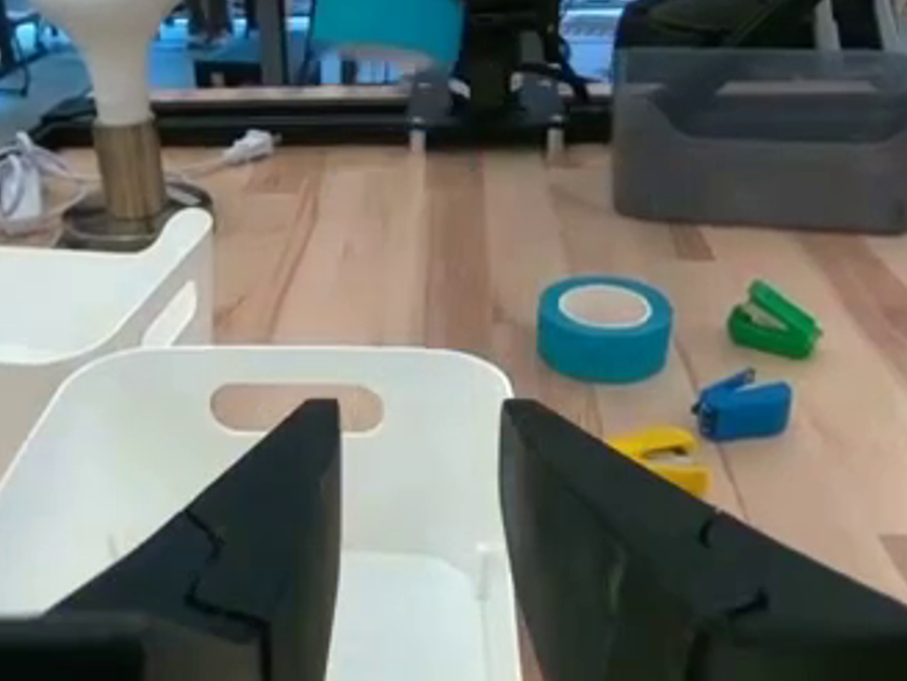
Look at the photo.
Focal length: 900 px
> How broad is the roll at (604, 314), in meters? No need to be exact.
0.06 m.
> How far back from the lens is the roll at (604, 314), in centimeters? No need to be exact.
42 cm.
